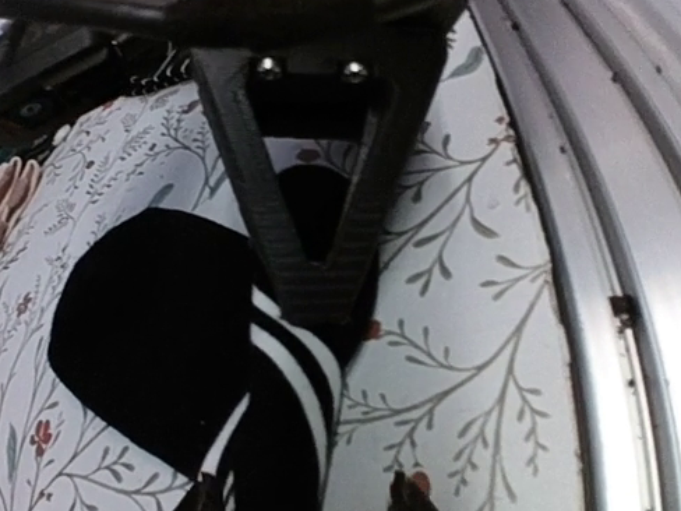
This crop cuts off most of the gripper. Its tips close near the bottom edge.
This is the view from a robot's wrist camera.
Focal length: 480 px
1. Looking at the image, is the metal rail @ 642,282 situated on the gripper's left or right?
Going by the photo, right.
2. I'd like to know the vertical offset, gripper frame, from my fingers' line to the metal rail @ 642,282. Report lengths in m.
Nudge it 0.039 m up.
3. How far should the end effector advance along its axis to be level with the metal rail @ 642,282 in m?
0.025 m more.
